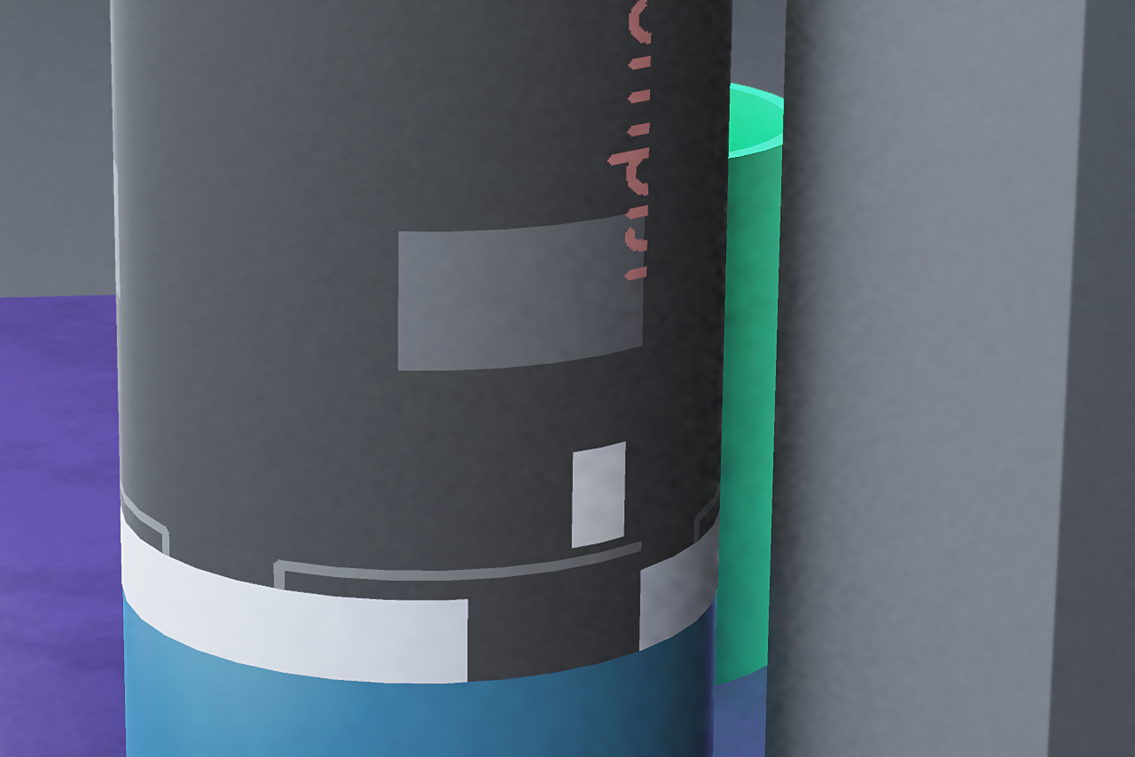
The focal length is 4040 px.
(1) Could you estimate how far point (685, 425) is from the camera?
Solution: 57.0cm
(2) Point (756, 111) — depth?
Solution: 68.7cm
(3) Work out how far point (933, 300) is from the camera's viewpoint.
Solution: 45.3cm
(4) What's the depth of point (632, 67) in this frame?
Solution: 54.4cm
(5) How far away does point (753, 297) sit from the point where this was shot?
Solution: 65.4cm
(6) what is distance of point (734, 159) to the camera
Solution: 64.4cm
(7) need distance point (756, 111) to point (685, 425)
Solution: 12.9cm
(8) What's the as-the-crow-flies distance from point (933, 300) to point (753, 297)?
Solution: 20.1cm
